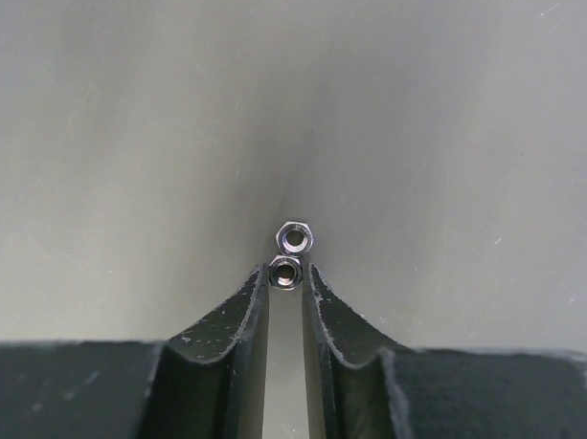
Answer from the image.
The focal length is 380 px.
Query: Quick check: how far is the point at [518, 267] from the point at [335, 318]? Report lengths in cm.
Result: Around 9.9cm, point to point.
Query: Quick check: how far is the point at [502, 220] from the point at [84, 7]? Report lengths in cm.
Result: Around 17.8cm, point to point.
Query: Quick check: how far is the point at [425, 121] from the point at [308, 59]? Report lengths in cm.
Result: Around 5.0cm, point to point.
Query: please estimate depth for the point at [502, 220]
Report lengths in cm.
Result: The point at [502, 220] sits about 14.6cm away.
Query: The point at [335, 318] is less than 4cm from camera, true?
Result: No
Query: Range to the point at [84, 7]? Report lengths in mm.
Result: About 138mm from the camera.
